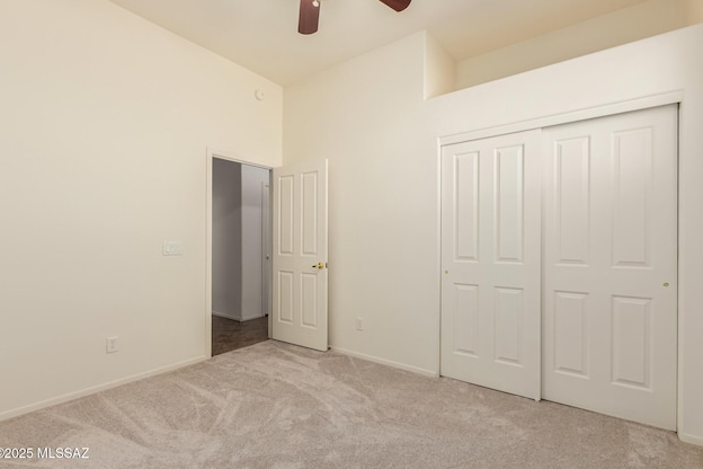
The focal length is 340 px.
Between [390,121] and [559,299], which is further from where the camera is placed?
[390,121]

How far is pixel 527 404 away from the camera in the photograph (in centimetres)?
250

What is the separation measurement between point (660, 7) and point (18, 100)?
4721 millimetres

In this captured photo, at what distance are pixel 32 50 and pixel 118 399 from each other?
100 inches

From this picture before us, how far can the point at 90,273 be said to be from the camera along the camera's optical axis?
8.73ft

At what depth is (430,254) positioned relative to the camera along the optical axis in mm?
3045

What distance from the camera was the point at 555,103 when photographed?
2.49 metres

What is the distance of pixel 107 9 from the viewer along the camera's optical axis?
2.75 m

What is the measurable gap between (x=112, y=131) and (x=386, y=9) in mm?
2435

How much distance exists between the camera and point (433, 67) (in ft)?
10.6

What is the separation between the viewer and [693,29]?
2.06 meters

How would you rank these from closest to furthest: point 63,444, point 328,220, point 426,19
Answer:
point 63,444 → point 426,19 → point 328,220

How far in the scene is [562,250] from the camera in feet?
8.25

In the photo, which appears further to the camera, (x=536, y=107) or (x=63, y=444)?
(x=536, y=107)

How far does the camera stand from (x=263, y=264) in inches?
213

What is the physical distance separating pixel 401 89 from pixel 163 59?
218 cm

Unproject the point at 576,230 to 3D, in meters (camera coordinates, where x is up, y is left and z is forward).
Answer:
(0.03, -1.61, 2.45)

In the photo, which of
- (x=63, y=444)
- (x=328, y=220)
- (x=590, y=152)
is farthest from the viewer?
(x=328, y=220)

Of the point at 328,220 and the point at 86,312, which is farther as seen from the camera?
the point at 328,220

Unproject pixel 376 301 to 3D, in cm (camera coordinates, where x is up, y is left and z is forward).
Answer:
(-66, -25, 340)

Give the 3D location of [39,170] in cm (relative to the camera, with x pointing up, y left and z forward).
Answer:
(45, 218, 242)

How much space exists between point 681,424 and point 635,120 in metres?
1.90

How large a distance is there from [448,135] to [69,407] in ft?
11.6
